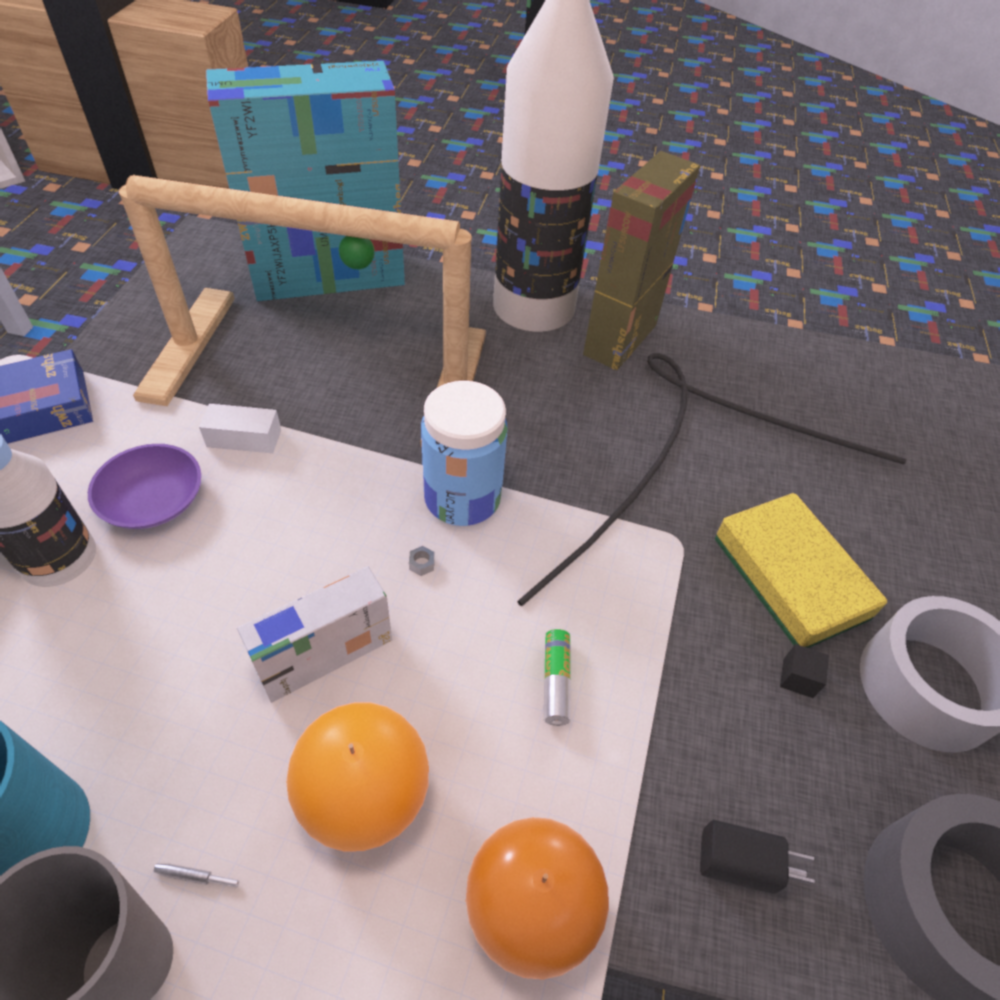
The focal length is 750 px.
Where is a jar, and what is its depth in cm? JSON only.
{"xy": [463, 452], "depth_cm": 53.8}
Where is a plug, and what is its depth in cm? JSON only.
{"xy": [192, 875], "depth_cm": 43.5}
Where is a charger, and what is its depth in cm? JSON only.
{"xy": [748, 857], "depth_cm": 44.1}
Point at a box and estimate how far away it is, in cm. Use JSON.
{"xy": [311, 158], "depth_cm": 67.4}
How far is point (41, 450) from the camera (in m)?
0.634
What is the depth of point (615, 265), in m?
0.659
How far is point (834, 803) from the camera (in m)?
0.491
